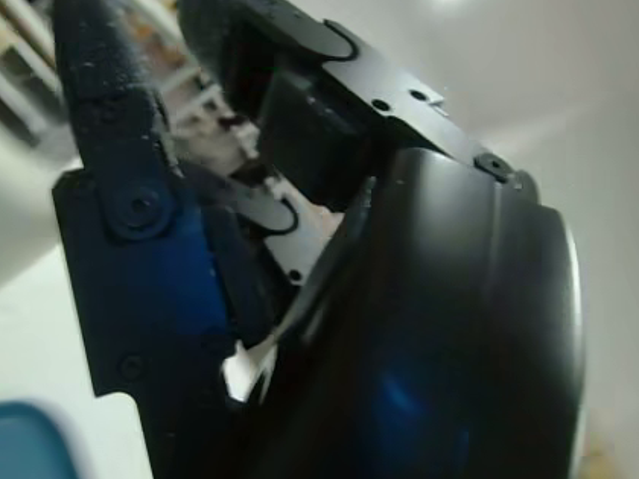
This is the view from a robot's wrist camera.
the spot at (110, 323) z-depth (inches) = 2.7
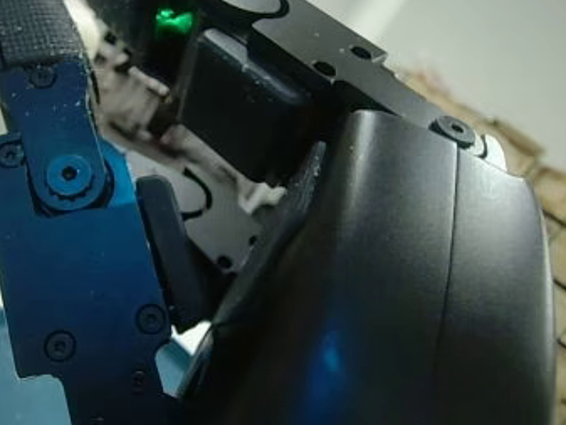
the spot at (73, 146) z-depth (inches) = 2.7
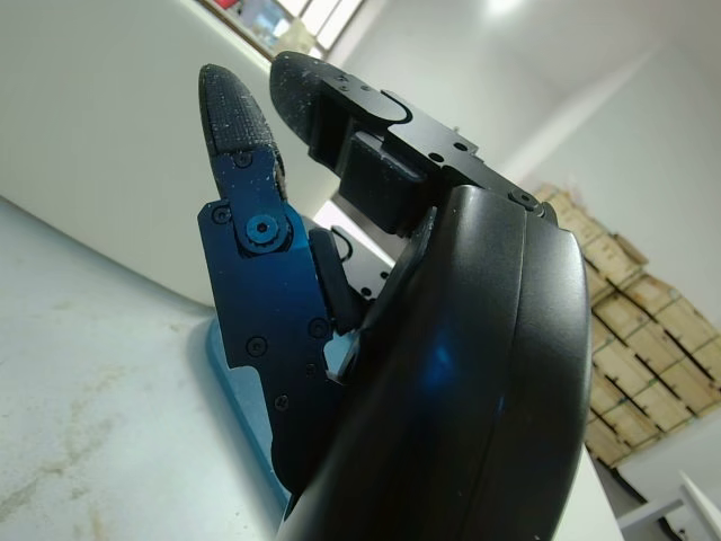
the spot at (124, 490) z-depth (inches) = 6.2
